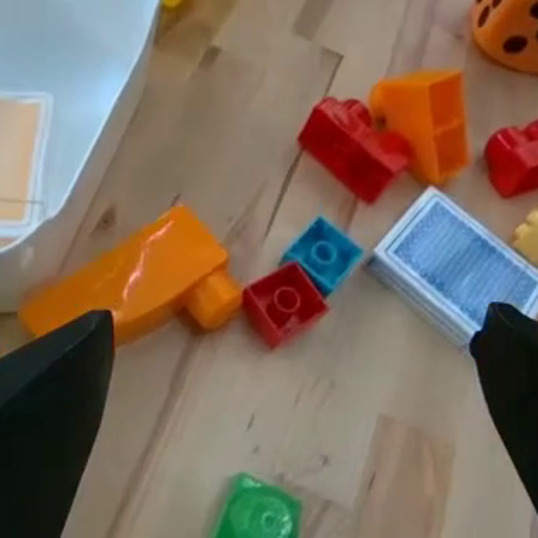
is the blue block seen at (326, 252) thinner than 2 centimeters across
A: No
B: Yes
A
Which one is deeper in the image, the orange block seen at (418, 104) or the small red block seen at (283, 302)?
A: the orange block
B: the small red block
A
